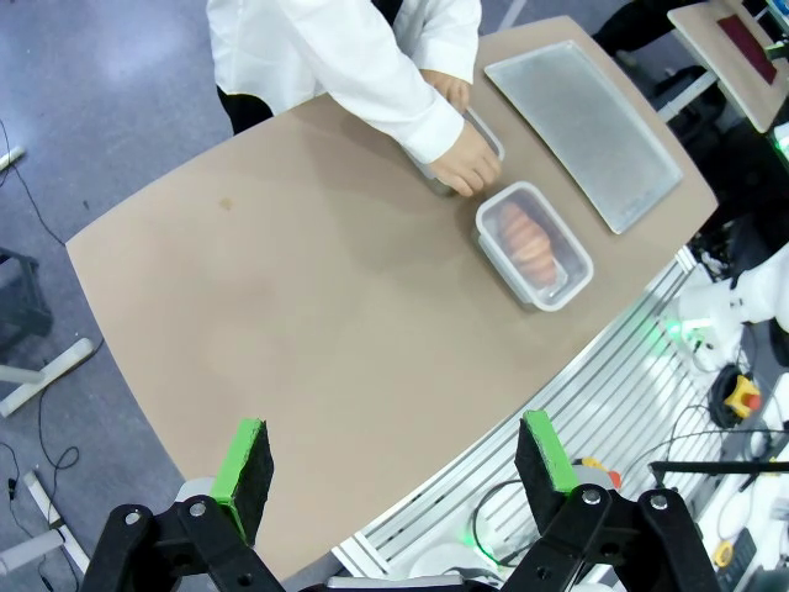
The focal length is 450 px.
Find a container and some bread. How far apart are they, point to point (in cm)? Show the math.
Container: at (571, 258), depth ≈ 67.4 cm
Bread: at (527, 243), depth ≈ 66.4 cm
Gap in the image plane ≈ 8.1 cm
Depth gap = 67.4 - 66.4 = 1.0 cm
Total distance = sqrt(gap in the image plane^2 + depth gap^2) = sqrt(8.1^2 + 1.0^2) = 8.2 cm
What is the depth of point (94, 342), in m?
1.328
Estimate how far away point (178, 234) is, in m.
0.594
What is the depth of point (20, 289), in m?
1.275
